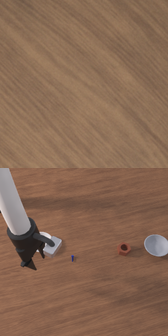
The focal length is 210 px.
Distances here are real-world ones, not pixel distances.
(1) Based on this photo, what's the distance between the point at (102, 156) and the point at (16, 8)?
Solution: approx 17.1 cm
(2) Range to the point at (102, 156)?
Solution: It's 19.9 cm away.
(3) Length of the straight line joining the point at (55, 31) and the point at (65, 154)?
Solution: Looks like 12.0 cm.
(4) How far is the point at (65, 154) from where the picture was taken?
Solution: I'd say 19.6 cm.
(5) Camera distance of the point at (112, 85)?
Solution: Approximately 20.6 cm.
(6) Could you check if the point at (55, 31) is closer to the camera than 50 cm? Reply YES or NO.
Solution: YES
